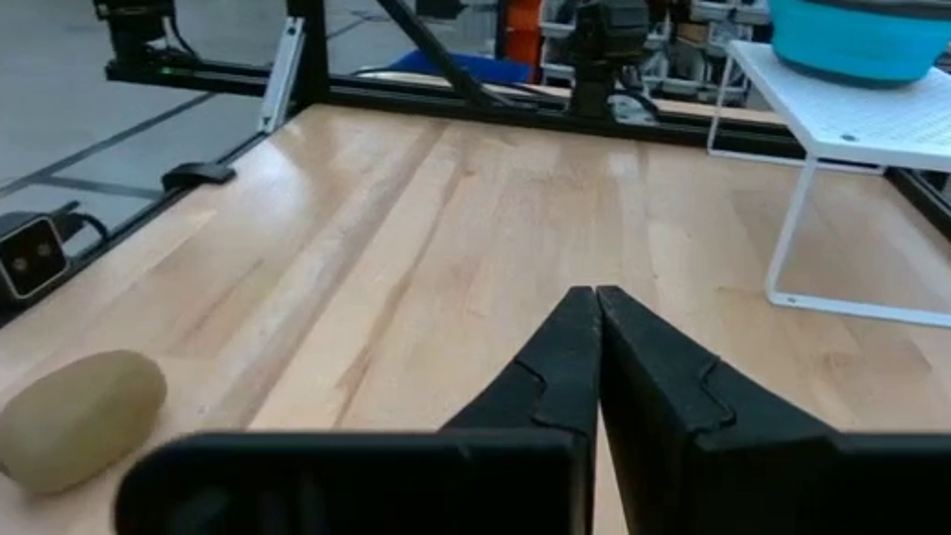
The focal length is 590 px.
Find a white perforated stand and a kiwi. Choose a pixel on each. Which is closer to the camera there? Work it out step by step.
White perforated stand: at (931, 125), depth ≈ 44.6 cm
Kiwi: at (77, 422), depth ≈ 26.8 cm
Comparison: 26.8 < 44.6
Closer to the camera: kiwi
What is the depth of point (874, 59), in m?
0.50
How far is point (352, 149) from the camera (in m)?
0.65
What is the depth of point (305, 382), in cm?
35.0
